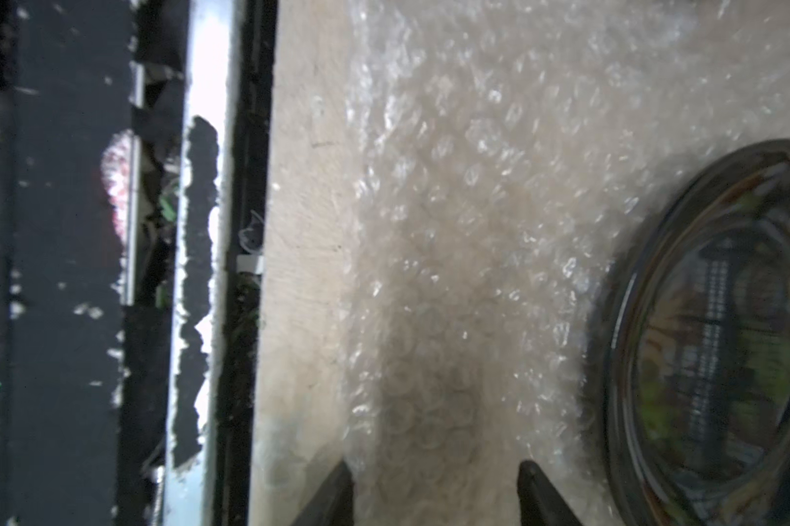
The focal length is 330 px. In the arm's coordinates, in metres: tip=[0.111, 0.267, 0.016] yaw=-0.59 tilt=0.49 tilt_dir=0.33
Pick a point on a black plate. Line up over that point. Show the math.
Black plate: pixel (750, 367)
Going straight down, the gripper lands at: (427, 465)
Offset right in the image ≈ 0.139 m
Offset up in the image ≈ 0.019 m
Image right, in the arm's axes = (cos(yaw), sin(yaw)) = (cos(-0.59), sin(-0.59)) = (0.831, -0.556)
Image up, in the arm's axes = (-sin(yaw), cos(yaw)) = (0.556, 0.831)
Move = offset right × image right + offset up × image up = 0.139 × (0.831, -0.556) + 0.019 × (0.556, 0.831) = (0.126, -0.061) m
New position = tip + move = (0.111, 0.267) + (0.126, -0.061) = (0.237, 0.206) m
Length of the move = √(0.126² + (-0.061)²) = 0.140 m
Lined up already (within 0.02 m)? 0.140 ≥ 0.02, so no
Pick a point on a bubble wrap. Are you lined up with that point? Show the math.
Bubble wrap: pixel (537, 117)
Going straight down, the gripper lands at: (427, 465)
Offset right in the image ≈ 0.034 m
Offset up in the image ≈ 0.101 m
Image right, in the arm's axes = (cos(yaw), sin(yaw)) = (cos(-0.59), sin(-0.59)) = (0.831, -0.556)
Image up, in the arm's axes = (-sin(yaw), cos(yaw)) = (0.556, 0.831)
Move = offset right × image right + offset up × image up = 0.034 × (0.831, -0.556) + 0.101 × (0.556, 0.831) = (0.084, 0.065) m
New position = tip + move = (0.111, 0.267) + (0.084, 0.065) = (0.195, 0.332) m
Length of the move = √(0.084² + 0.065²) = 0.106 m
Lined up (within 0.02 m)? 0.106 ≥ 0.02, so no
